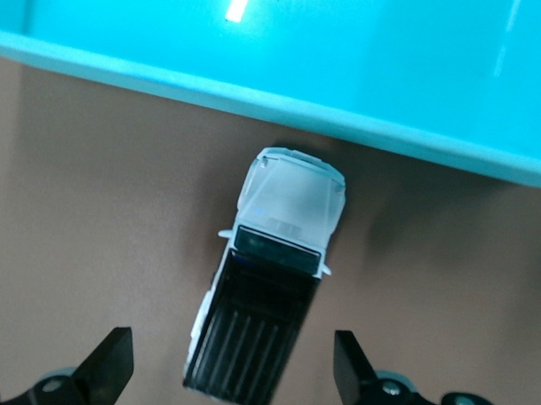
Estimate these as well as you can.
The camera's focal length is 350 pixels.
Query: The jeep at 270,273 relative to the end effector axis, up/down, as seen from the wrist camera, in cm? Use signs: + is up.
Result: +3
Query: I'm aiming for the jeep at 270,273: left or right from here?
Result: right
